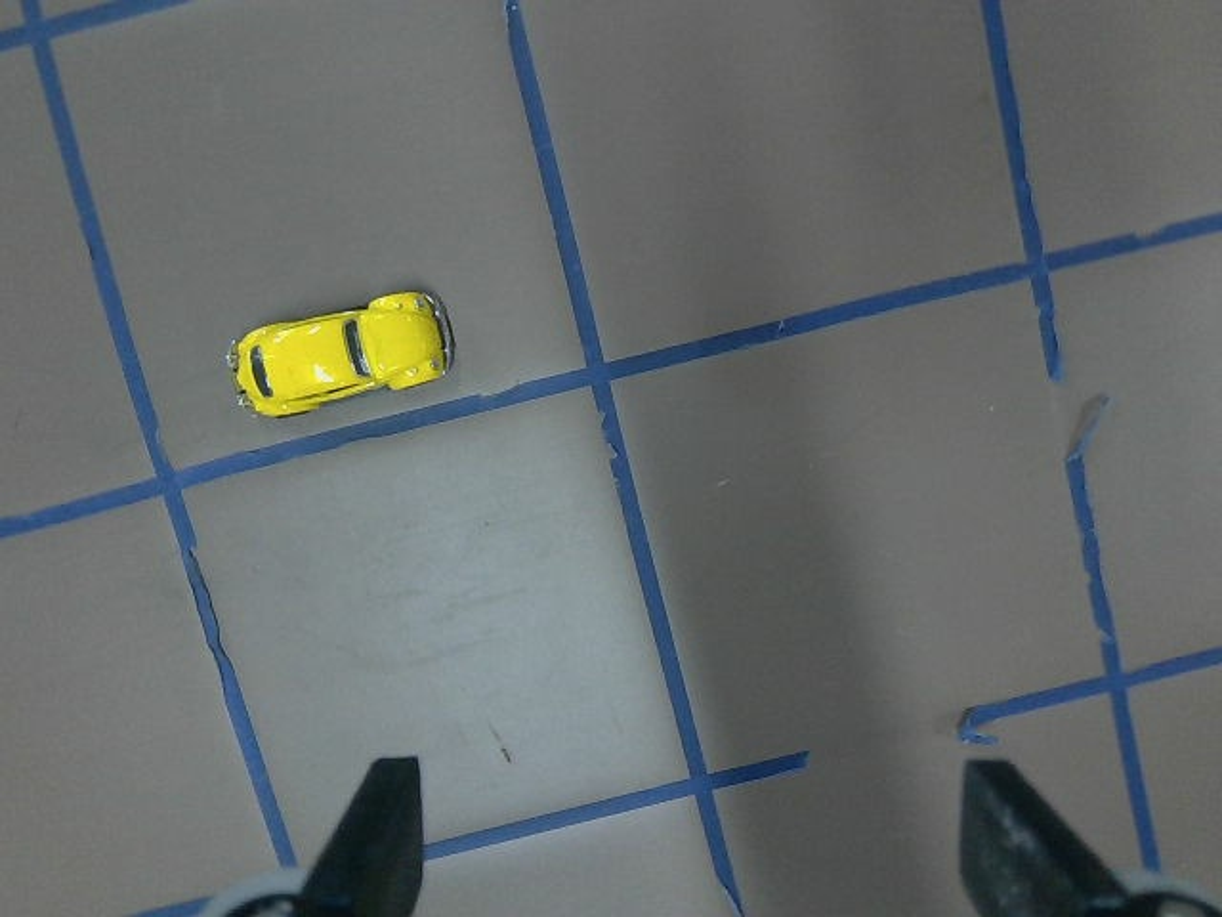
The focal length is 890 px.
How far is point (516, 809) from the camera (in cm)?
50.7
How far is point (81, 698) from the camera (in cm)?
49.5
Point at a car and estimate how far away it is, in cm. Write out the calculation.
Pixel: (392, 342)
Edge pixels: (235, 383), (450, 327)
Size in pixels = √((450 − 235)² + (383 − 327)²) = 222 px
Physical size ≈ 11.2 cm
Depth = focal length × physical size ÷ size in pixels = 890 × 11.2 ÷ 222 = 44.9 cm
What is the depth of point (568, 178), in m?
0.463
